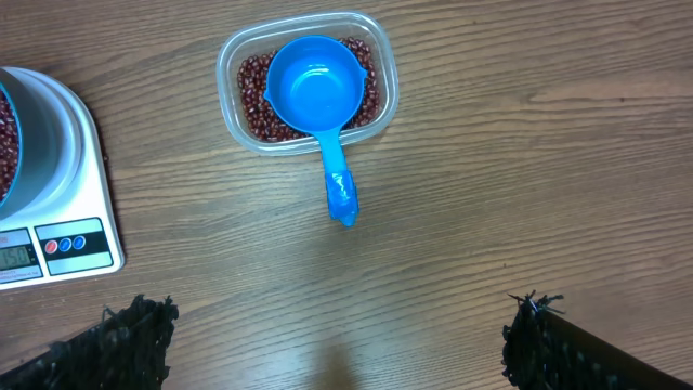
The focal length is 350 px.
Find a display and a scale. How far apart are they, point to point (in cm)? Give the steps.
Display: pixel (20, 259), depth ≈ 36.4 cm
Scale: pixel (59, 234), depth ≈ 36.2 cm
Gap in the image plane ≈ 5.0 cm
Depth gap = 36.4 − 36.2 = 0.2 cm
Distance = √(gap in the image plane² + depth gap²) = √(5.0² + 0.2²) = 5.0 cm
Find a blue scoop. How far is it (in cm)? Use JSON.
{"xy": [316, 75], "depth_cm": 35.1}
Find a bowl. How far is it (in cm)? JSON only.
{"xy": [261, 38], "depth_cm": 31.8}
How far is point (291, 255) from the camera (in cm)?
39.5
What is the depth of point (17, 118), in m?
0.275
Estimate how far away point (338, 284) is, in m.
0.399
